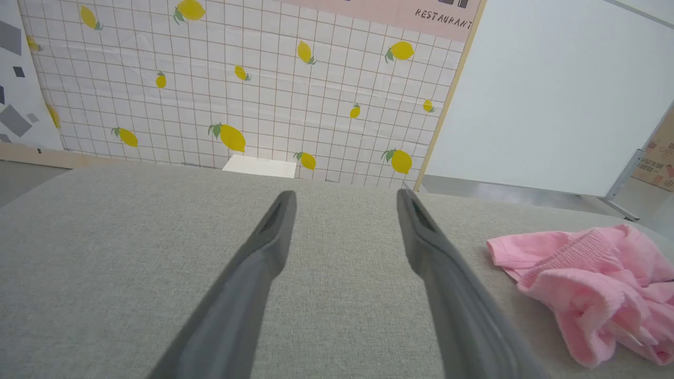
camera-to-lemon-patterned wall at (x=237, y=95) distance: 79.4 centimeters
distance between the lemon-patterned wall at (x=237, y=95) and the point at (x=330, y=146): 33.5 centimeters
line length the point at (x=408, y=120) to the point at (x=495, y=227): 55.7 centimeters
